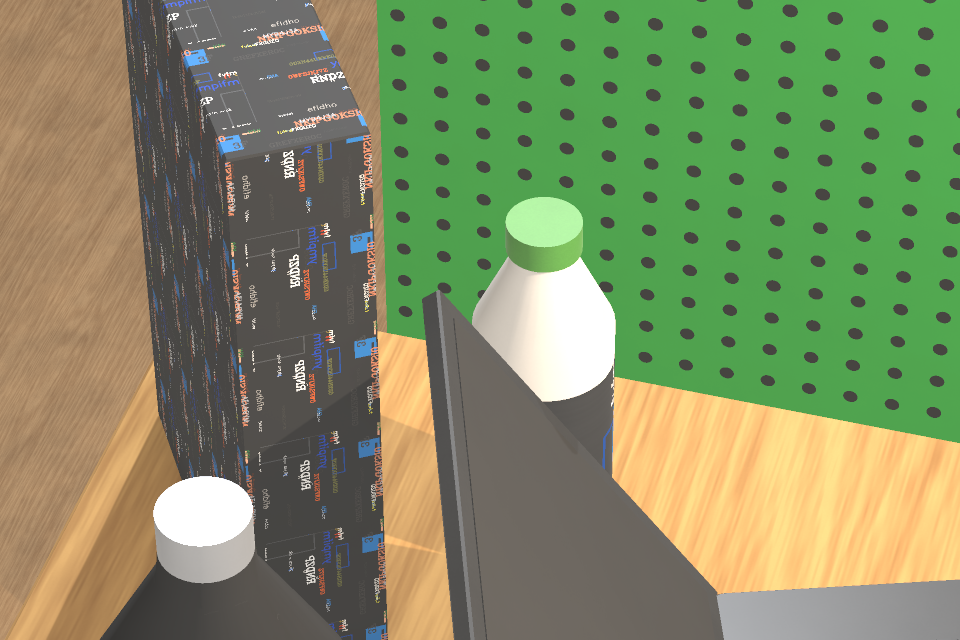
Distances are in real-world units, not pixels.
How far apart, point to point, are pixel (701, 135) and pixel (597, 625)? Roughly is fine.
60 centimeters
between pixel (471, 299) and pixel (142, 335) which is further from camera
pixel (142, 335)
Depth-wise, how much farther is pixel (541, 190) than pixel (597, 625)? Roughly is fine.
62 centimeters
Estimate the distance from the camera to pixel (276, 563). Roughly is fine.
144 centimeters
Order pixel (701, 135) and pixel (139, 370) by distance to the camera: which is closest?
pixel (701, 135)
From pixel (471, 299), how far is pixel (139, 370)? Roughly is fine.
84 centimeters
